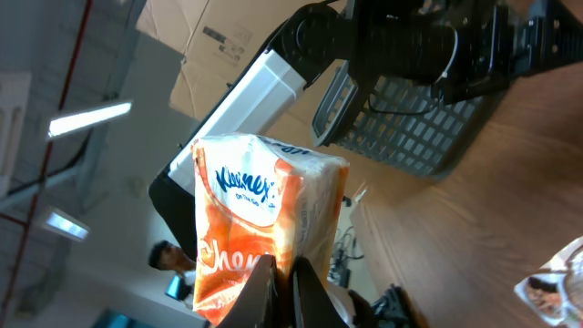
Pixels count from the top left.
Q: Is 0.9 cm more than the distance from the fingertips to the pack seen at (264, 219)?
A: no
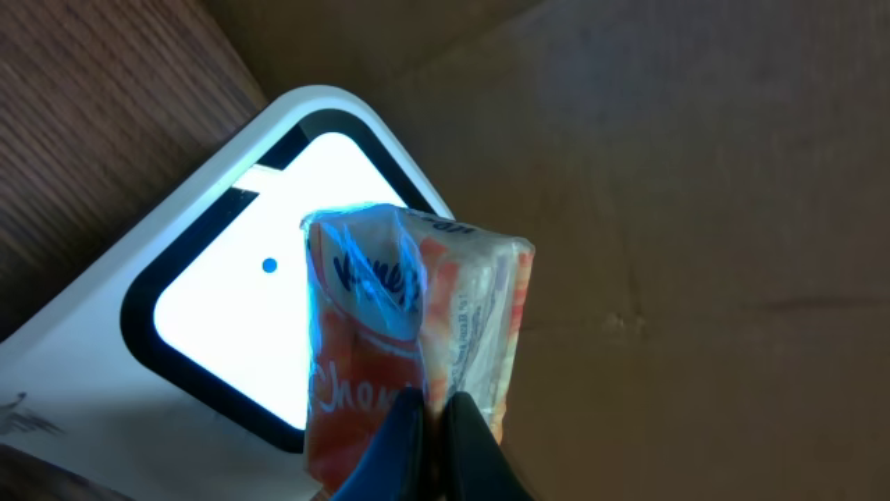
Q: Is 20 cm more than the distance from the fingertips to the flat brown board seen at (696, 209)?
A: yes
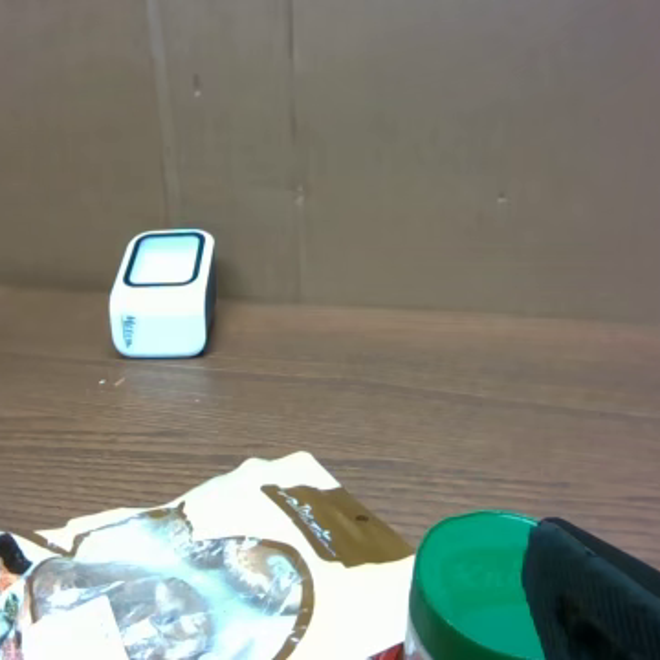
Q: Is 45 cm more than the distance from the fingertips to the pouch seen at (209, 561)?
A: yes
